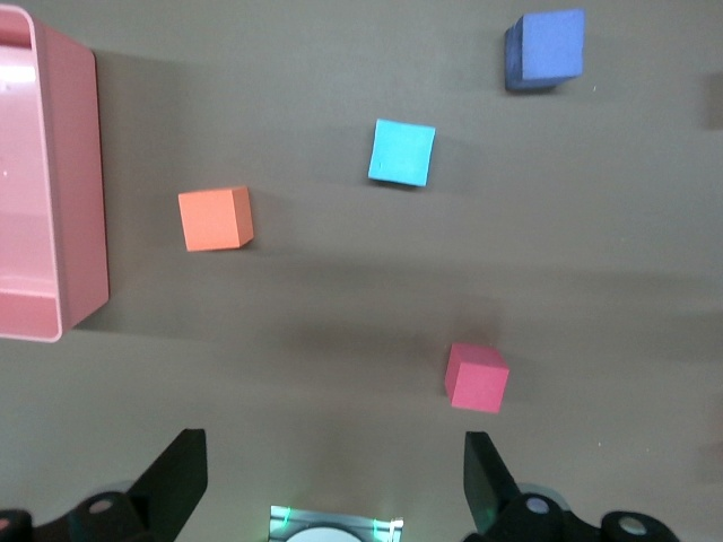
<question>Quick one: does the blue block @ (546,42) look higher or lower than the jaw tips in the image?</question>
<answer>The blue block @ (546,42) is higher in the image.</answer>
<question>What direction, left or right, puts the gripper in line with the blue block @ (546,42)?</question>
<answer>Easy: right.</answer>
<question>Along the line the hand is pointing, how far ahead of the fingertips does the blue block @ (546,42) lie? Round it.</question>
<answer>28 cm.</answer>
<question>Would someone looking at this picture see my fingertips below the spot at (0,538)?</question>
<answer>No.</answer>
